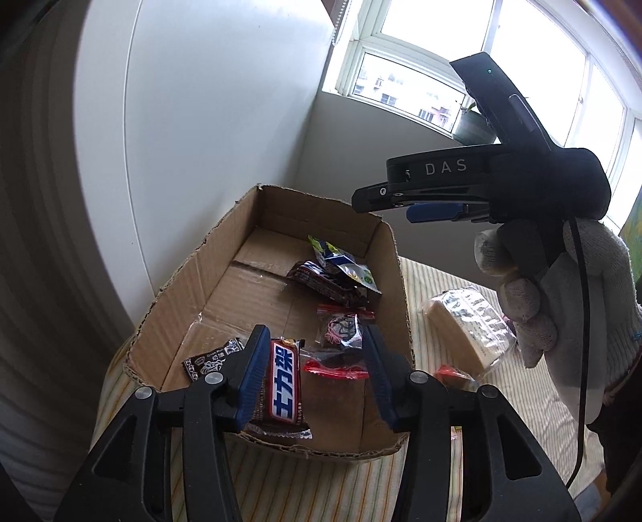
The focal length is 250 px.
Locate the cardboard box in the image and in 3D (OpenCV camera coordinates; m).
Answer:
(225, 257), at (-0.090, -0.010, 0.233)

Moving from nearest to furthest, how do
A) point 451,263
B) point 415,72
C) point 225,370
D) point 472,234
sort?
point 225,370 < point 472,234 < point 451,263 < point 415,72

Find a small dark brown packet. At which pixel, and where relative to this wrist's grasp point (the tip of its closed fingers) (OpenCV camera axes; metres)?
(209,358), offset (-0.078, 0.031, 0.028)

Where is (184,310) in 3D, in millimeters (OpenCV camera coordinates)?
(-100, 32, 167)

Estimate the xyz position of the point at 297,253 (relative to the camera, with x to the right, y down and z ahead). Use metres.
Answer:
(-0.023, -0.016, 0.292)

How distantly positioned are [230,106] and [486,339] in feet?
1.207

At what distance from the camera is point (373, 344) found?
0.099m

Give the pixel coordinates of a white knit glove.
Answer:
(562, 289)

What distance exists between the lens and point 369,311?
230 millimetres

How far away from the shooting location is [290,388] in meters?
0.149

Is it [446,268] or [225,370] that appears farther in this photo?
[446,268]

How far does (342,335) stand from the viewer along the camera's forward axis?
0.611 ft

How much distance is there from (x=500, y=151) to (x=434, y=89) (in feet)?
4.786

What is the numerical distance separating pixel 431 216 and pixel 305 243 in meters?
0.160

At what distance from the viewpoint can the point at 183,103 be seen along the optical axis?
0.134 m

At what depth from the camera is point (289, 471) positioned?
0.409ft

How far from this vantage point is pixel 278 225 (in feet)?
1.015

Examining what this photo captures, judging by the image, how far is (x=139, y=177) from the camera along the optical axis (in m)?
0.124

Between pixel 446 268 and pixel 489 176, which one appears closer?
pixel 489 176

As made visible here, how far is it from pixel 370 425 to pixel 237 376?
12.5cm

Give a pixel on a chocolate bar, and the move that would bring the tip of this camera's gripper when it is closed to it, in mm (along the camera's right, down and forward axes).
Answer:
[286, 388], offset (-20, 45, 18)
